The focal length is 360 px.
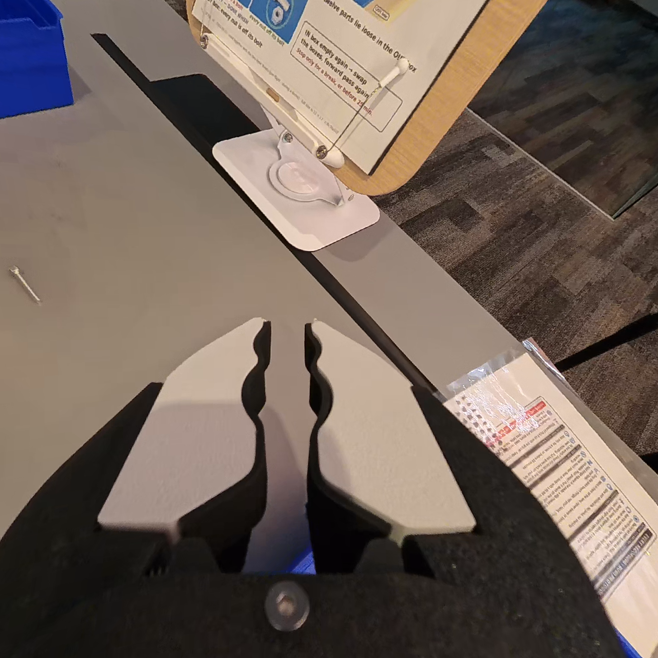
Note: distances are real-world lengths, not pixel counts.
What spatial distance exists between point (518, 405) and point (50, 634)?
494 mm

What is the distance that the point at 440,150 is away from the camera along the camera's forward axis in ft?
7.21

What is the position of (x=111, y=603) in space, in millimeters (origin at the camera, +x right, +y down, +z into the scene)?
(-29, 36, 43)

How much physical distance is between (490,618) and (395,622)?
1.3 cm

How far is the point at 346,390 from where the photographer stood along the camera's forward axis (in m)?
0.09

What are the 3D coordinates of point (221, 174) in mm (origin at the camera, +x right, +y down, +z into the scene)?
(-153, -214, 507)

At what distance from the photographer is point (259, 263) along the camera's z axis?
447 mm

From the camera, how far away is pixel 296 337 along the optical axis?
16.12 inches

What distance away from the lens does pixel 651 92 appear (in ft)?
12.53

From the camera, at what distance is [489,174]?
7.289 ft

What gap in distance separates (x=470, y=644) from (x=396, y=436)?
39mm

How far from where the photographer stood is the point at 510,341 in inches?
20.21

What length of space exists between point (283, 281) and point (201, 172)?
204 millimetres

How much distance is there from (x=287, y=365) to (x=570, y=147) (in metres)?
3.10

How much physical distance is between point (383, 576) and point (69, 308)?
15.76 inches

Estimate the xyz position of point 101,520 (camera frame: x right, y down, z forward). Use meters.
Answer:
(-0.039, 0.033, 0.056)

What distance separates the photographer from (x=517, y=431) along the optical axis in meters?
0.44

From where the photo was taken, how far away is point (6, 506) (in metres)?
0.25
